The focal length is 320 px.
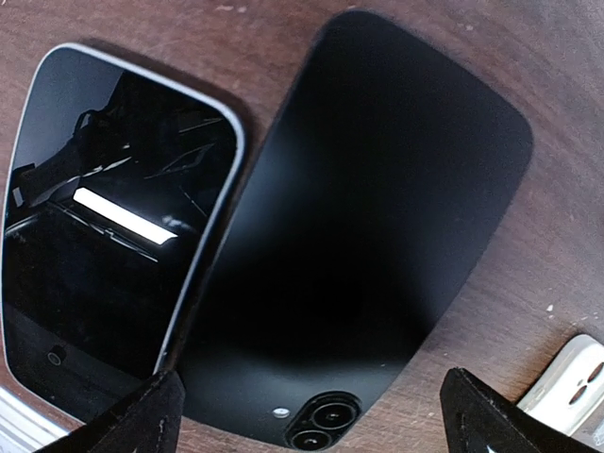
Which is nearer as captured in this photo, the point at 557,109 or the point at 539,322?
the point at 557,109

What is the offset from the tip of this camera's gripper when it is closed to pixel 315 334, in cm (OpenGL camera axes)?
(0.1, 2.1, -0.2)

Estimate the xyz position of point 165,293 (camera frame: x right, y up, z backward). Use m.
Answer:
(-0.041, -0.020, -0.086)

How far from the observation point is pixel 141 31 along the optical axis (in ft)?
0.227

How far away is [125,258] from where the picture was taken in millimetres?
82

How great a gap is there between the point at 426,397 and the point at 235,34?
5.71 inches

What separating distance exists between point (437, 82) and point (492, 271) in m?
0.065

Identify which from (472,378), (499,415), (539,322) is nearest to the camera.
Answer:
(499,415)

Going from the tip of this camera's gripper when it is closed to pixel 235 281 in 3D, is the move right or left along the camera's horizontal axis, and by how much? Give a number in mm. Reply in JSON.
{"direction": "left", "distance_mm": 22}

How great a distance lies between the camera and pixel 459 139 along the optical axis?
0.260 ft

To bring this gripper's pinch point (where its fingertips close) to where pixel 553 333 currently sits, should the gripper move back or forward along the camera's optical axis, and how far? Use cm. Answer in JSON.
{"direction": "forward", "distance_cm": 1.7}

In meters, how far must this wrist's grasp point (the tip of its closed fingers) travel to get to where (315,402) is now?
0.015

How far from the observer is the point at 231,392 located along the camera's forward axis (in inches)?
3.96

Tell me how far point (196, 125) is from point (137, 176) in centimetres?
2.1

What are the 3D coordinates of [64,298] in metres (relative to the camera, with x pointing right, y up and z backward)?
(-0.082, -0.025, -0.085)

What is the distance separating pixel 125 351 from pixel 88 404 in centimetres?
4.7

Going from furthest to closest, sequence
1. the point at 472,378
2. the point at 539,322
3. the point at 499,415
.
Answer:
the point at 539,322
the point at 472,378
the point at 499,415

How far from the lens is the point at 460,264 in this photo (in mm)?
92

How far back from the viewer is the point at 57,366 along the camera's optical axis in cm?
9.3

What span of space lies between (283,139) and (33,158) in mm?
78

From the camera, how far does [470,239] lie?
3.51 inches

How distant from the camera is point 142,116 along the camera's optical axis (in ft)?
0.234

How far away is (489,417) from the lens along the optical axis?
0.223 ft

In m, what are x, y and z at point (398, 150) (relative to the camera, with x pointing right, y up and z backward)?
(0.024, 0.019, -0.079)

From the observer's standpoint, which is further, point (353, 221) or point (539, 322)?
point (539, 322)
